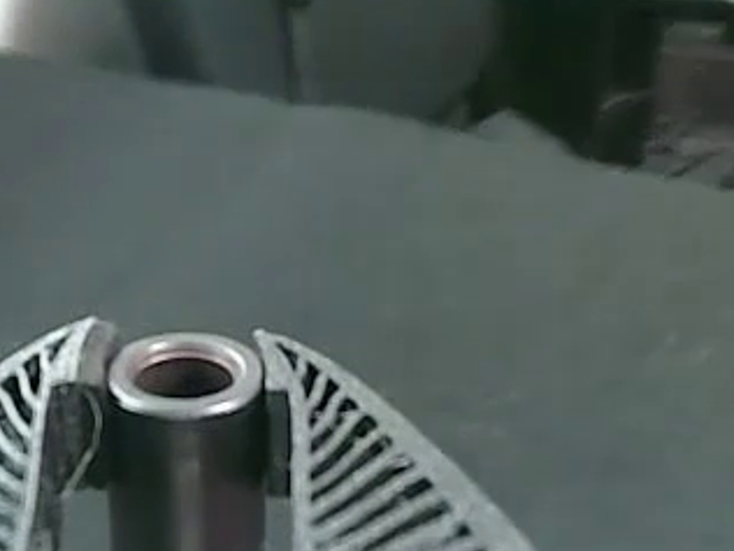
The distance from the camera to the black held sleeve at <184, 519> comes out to twelve centimetres.
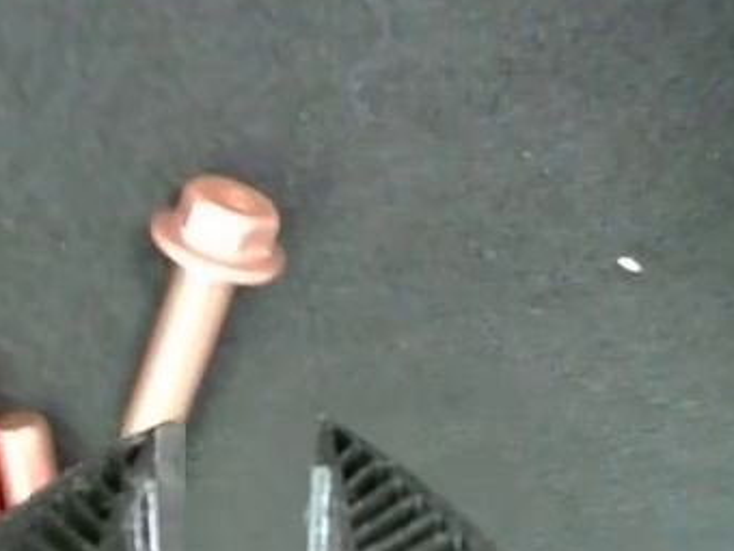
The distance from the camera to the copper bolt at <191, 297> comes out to sixteen centimetres.
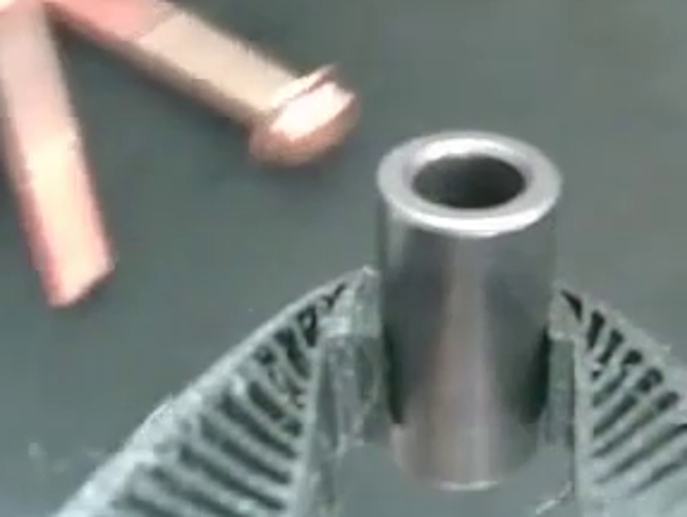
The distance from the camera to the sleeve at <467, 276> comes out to eleven centimetres.
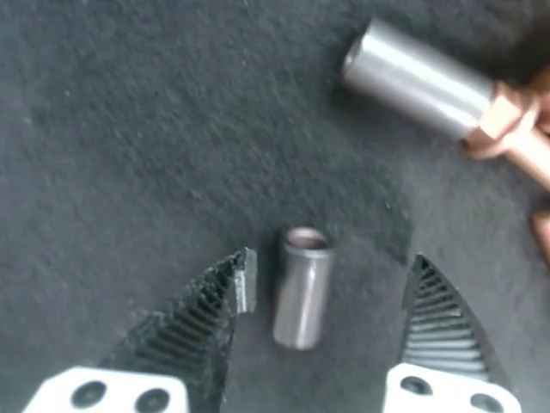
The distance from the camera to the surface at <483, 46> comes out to ten centimetres.
